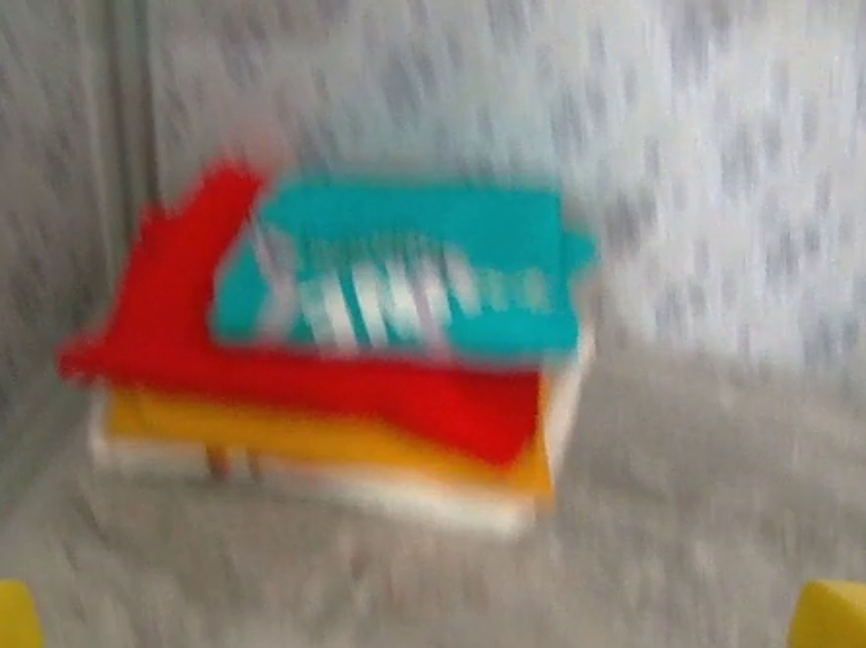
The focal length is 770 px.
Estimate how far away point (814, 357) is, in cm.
58.6
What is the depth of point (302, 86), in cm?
53.4
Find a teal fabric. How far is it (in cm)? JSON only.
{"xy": [349, 263], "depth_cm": 43.5}
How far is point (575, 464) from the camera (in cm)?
48.2
